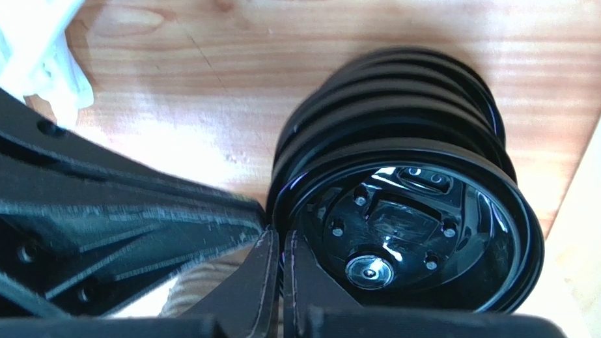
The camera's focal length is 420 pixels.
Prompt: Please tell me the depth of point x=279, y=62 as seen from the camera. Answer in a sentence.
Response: Point x=279, y=62 lies at roughly 21.0 cm from the camera.

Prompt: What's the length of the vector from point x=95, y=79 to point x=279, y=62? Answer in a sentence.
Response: distance from point x=95, y=79 to point x=279, y=62 is roughly 10.2 cm

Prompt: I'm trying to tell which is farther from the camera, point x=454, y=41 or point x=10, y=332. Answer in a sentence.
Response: Between point x=454, y=41 and point x=10, y=332, the greater distance from the camera belongs to point x=454, y=41.

